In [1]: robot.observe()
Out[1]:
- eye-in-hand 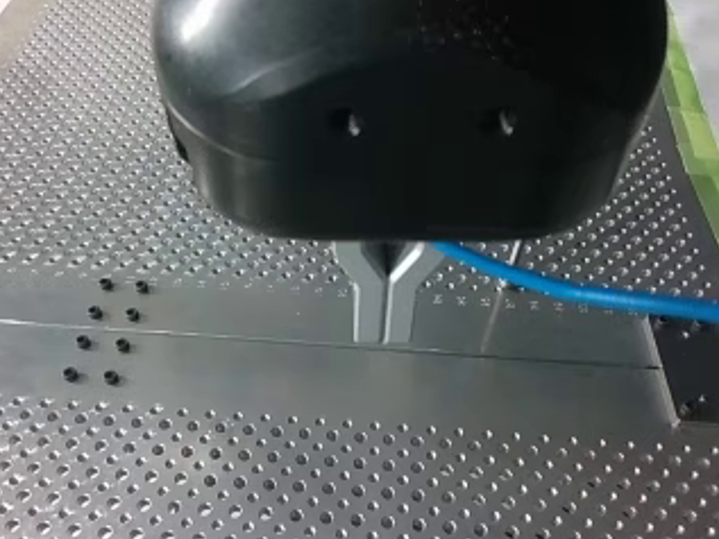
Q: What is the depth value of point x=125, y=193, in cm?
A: Approx. 64.7 centimeters.
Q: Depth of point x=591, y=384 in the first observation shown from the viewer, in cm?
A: Approx. 52.8 centimeters.
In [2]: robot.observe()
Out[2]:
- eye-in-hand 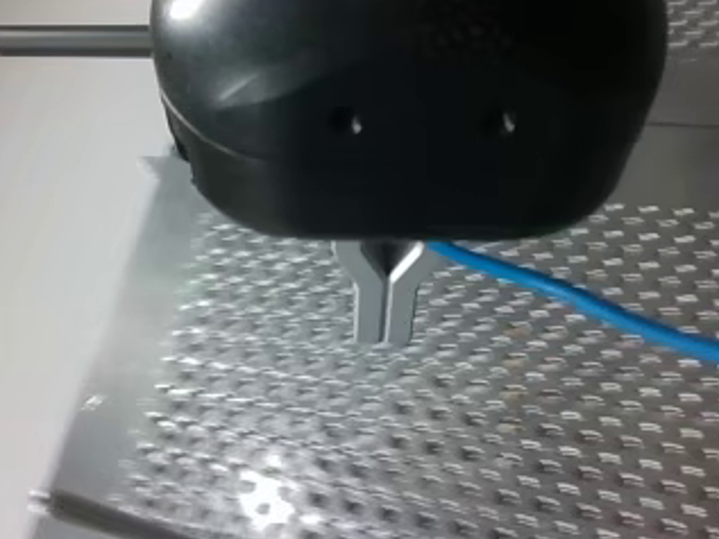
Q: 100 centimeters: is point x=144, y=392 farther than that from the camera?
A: No.
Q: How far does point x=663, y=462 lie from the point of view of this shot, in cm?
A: Approx. 36.6 centimeters.
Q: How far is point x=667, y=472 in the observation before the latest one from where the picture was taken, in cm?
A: Approx. 48.2 centimeters.
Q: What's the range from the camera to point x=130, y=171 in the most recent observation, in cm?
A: Approx. 54.2 centimeters.
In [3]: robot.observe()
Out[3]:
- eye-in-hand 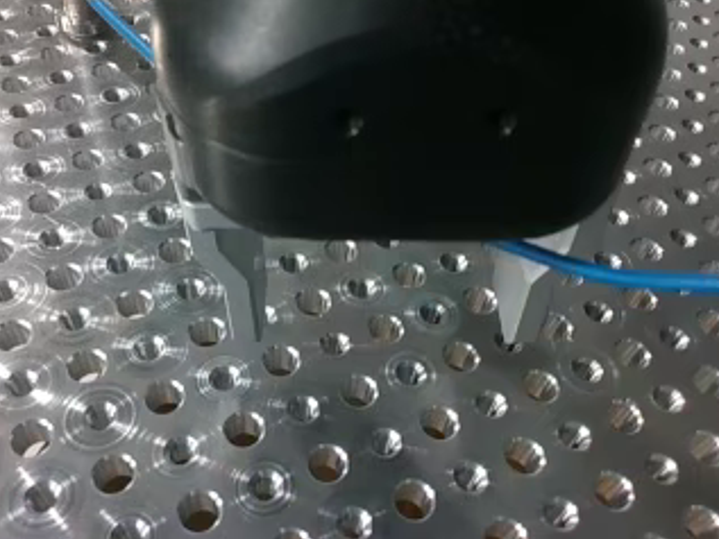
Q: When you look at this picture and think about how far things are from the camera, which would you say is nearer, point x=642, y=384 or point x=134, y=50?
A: Point x=642, y=384.
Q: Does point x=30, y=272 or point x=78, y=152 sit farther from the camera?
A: Point x=78, y=152.
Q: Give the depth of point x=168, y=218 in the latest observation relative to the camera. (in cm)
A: Approx. 19.4 centimeters.
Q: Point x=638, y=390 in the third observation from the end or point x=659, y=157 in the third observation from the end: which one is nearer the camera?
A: Point x=638, y=390 in the third observation from the end.
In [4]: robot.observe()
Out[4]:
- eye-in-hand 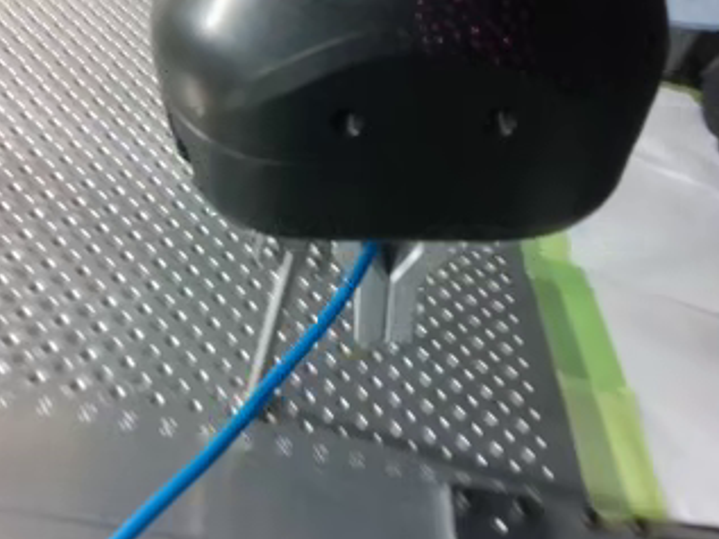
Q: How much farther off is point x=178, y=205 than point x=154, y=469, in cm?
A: Approx. 14.6 centimeters.
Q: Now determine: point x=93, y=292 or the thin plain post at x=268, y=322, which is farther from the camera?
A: Point x=93, y=292.
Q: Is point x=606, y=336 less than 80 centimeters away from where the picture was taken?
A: Yes.
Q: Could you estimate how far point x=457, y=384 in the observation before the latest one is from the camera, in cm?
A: Approx. 16.9 centimeters.
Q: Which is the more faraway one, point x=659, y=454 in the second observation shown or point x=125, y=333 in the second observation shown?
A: Point x=125, y=333 in the second observation shown.
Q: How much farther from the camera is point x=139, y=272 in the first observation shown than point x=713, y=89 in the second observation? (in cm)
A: 10.6 centimeters.
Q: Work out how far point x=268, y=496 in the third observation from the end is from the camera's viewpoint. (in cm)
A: Approx. 39.2 centimeters.
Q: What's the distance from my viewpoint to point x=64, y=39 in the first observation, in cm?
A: Approx. 82.0 centimeters.
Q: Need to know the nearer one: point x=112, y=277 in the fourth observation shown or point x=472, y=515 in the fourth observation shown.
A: Point x=472, y=515 in the fourth observation shown.
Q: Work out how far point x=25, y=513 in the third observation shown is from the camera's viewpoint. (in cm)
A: Approx. 13.7 centimeters.
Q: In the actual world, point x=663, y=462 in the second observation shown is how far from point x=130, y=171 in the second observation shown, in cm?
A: Approx. 42.3 centimeters.
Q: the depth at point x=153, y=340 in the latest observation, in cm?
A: Approx. 38.2 centimeters.
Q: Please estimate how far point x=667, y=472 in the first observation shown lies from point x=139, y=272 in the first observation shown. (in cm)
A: Approx. 43.4 centimeters.
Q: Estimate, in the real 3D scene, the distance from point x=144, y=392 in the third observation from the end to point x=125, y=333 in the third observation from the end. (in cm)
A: Approx. 4.7 centimeters.
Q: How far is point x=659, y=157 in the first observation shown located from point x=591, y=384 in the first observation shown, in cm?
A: Approx. 30.5 centimeters.
